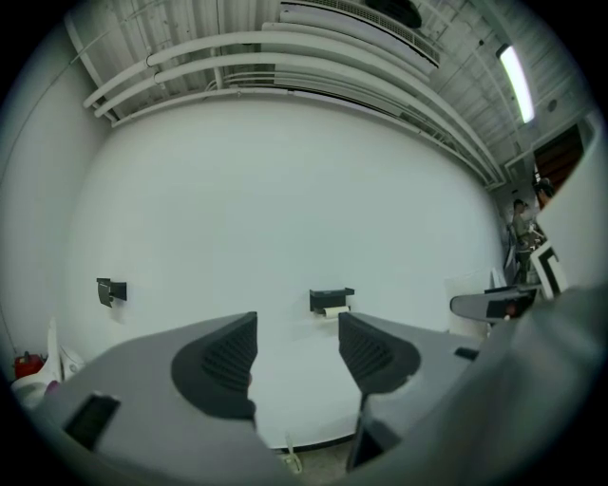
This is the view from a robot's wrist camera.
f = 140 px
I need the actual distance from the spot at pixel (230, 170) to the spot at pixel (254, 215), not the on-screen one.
Approximately 30.4cm.
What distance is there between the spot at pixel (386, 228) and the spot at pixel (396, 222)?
Approximately 11.0cm.
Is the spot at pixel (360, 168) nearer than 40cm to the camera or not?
No.
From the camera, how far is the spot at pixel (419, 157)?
Approximately 102.5cm.
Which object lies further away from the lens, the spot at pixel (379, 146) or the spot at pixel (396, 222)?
The spot at pixel (379, 146).
